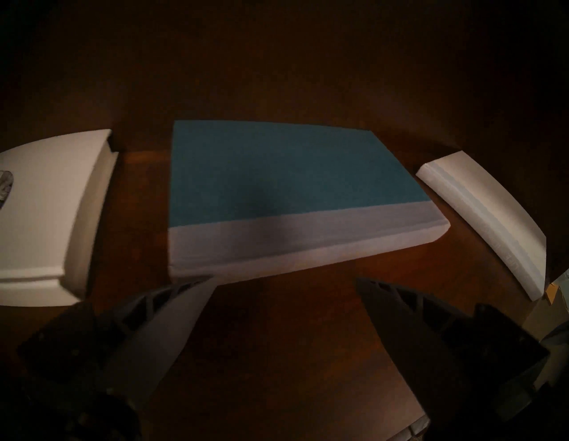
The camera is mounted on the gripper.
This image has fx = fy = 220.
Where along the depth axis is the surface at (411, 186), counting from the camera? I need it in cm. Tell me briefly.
21.5 cm or so.
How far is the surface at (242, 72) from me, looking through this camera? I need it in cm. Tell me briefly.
About 18.3 cm from the camera.
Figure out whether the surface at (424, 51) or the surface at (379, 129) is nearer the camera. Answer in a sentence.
The surface at (424, 51) is closest.
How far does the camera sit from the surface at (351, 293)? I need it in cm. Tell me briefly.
Somewhere near 16.0 cm.
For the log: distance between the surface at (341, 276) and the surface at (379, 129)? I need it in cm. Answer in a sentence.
It comes to 22.4 cm.
